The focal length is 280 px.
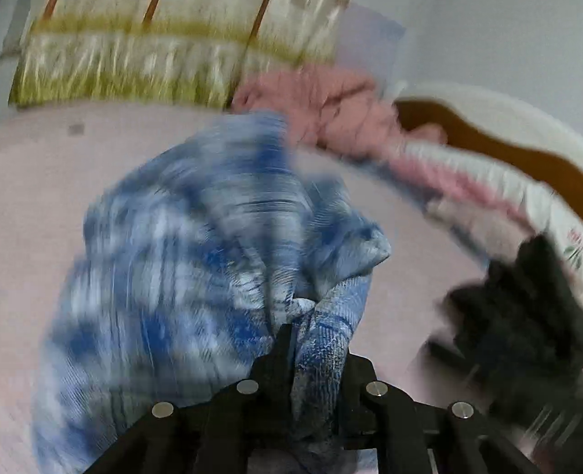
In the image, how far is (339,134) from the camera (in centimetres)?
92.4

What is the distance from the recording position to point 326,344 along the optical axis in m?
0.094

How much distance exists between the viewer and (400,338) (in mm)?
259

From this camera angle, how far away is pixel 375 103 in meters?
0.940

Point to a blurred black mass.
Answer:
(524, 319)

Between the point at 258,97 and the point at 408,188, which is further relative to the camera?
the point at 258,97

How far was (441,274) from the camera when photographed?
42.6 cm

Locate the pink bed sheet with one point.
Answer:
(10, 210)

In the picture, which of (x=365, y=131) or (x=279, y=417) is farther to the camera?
(x=365, y=131)

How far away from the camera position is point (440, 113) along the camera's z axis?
3.676ft

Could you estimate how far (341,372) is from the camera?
85mm

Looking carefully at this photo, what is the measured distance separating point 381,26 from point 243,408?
70.14 inches

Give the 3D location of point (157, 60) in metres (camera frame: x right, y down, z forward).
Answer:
(-0.614, -0.803, 0.971)

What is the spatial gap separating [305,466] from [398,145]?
3.014ft

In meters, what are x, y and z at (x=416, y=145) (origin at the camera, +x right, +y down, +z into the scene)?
(0.373, -0.288, 0.761)

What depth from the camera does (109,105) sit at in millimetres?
894

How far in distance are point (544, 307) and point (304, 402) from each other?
30.6 cm

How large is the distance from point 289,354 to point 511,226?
2.025 feet

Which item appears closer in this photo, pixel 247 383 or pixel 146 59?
pixel 247 383

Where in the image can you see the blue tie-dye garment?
(187, 246)
